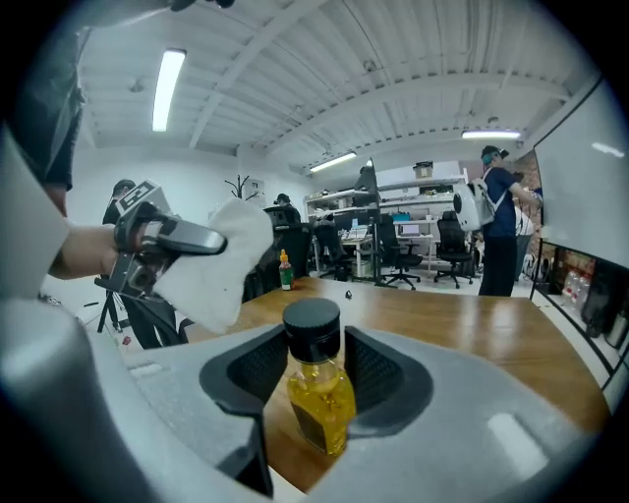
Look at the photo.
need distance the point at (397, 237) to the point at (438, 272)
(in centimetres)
102.2 cm
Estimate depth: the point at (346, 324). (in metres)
0.367 m
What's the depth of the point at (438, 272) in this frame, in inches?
88.5 in
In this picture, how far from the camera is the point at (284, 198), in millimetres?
2220 mm
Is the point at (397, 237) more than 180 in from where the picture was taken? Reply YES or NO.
NO
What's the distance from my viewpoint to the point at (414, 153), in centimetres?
282.5 cm
